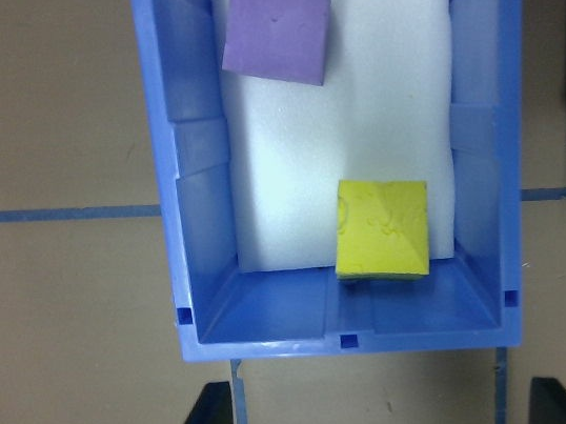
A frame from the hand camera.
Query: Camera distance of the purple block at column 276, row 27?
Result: around 297 millimetres
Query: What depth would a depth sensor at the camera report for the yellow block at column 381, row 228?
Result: around 315 millimetres
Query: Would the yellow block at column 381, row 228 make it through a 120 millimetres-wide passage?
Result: yes
